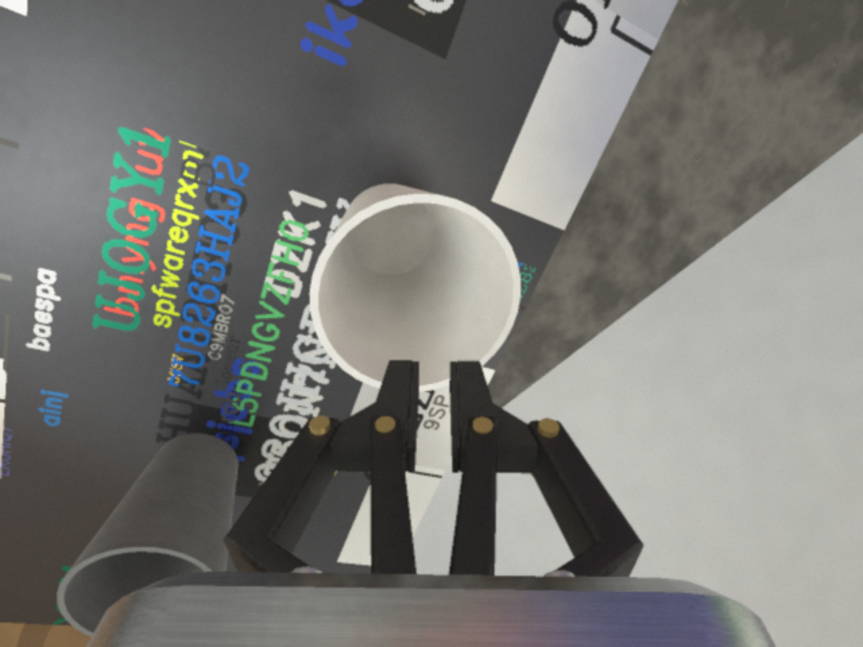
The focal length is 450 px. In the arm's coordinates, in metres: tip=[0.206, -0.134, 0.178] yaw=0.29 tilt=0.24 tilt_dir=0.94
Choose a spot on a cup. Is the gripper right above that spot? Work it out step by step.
Cup: at (413, 286)
Spot straight below the gripper: (384, 235)
Gap right in the picture ≈ 0.014 m
Gap up in the picture ≈ -0.025 m
Picture right, in the arm's axes = (cos(yaw), sin(yaw)) = (cos(0.29), sin(0.29)) = (0.958, 0.286)
Picture up, in the arm's axes = (-sin(yaw), cos(yaw)) = (-0.286, 0.958)
Move = gap right × picture right + gap up × picture up = 0.014 × (0.958, 0.286) + (-0.025) × (-0.286, 0.958) = (0.021, -0.020) m
Goal = tip + move = (0.206, -0.134) + (0.021, -0.020) = (0.227, -0.154) m
Length of the move = √(0.021² + (-0.020)²) = 0.029 m
Lined up (within 0.02 m)? 0.029 ≥ 0.02, so no
